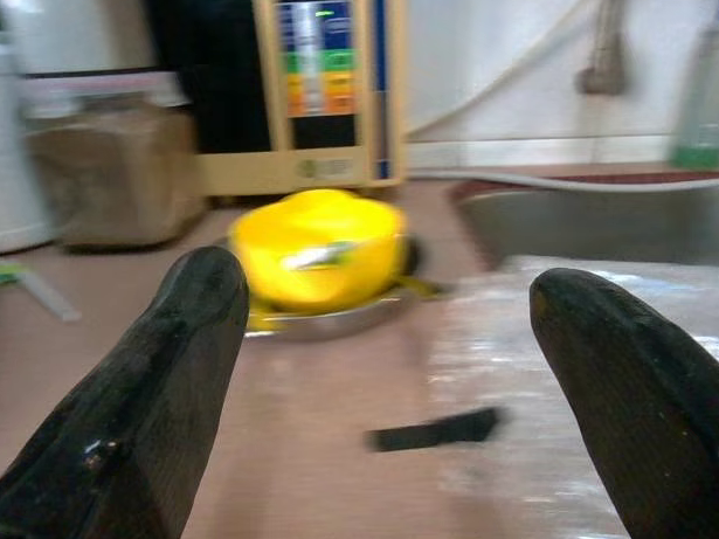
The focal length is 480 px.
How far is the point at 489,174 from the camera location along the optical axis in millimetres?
578

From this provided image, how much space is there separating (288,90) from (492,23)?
0.293 metres

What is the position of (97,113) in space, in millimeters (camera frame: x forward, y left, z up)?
(366, 203, 121)

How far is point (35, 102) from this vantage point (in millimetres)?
362

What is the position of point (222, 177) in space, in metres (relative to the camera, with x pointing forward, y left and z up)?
(0.482, 0.139, 0.094)

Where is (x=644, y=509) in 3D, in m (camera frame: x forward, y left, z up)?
(0.069, -0.042, -0.036)

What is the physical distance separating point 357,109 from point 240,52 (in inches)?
4.70

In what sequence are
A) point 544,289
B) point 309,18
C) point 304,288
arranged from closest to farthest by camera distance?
point 544,289 < point 304,288 < point 309,18

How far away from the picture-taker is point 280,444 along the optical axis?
0.212m

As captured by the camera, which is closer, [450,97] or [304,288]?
[304,288]

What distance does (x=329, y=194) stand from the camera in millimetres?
353

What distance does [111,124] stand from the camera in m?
0.367

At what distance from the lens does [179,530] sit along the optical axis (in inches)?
2.80

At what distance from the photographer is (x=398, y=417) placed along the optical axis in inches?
8.74

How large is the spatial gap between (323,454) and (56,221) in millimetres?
329

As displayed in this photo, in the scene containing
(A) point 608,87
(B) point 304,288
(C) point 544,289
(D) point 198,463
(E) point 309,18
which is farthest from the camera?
(A) point 608,87

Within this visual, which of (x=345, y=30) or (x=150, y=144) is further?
(x=345, y=30)

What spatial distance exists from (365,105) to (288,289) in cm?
27.3

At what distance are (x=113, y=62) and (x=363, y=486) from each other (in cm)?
37.2

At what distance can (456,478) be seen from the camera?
0.187m

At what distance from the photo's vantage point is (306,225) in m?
0.346

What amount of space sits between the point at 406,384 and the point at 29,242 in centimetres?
37.4

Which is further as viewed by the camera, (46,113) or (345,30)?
(345,30)
